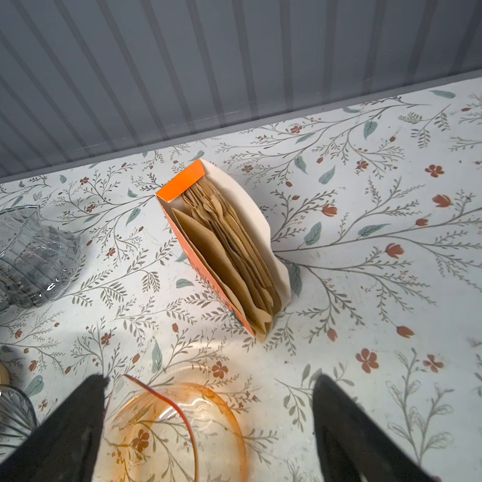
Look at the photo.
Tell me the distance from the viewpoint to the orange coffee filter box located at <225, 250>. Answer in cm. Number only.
23.3
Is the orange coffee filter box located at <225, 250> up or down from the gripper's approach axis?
down
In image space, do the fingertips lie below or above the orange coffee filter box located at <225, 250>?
below
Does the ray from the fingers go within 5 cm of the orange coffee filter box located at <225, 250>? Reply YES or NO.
YES
